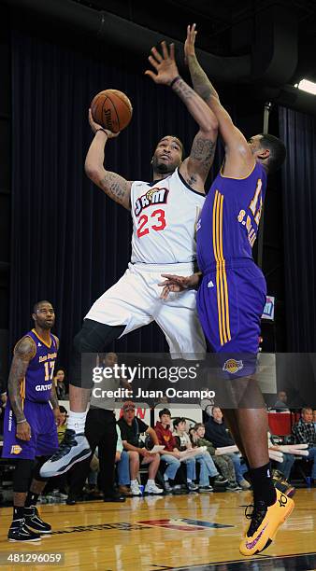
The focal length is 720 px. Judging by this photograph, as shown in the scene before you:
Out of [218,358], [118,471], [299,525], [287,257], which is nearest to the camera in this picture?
[218,358]

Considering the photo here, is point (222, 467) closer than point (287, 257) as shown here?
Yes

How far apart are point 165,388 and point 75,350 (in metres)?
6.10

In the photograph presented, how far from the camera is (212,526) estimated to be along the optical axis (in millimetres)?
6473

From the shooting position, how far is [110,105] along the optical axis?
4.42 m

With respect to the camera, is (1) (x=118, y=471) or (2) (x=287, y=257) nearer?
(1) (x=118, y=471)

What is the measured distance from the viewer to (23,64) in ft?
38.9

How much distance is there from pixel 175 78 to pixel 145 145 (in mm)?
9387

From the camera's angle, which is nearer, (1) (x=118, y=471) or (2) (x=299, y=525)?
(2) (x=299, y=525)

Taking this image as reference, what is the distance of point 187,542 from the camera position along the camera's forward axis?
5.62 metres

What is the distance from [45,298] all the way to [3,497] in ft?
12.6

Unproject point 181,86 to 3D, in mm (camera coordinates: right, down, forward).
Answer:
(127, -1064, 3830)

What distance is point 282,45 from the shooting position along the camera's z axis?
12570mm

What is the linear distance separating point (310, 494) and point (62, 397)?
11.9ft

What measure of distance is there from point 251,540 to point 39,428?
3.13m

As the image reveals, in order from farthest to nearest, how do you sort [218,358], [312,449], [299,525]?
[312,449]
[299,525]
[218,358]

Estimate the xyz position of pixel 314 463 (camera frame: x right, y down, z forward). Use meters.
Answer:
(2.43, 2.76, 11.13)

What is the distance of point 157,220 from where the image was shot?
402 cm

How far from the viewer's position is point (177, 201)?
405cm

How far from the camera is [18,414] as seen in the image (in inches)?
231

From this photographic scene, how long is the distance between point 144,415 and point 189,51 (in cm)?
655

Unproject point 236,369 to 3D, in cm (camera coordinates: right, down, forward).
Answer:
(37, 40, 343)

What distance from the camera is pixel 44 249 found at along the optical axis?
1160 cm
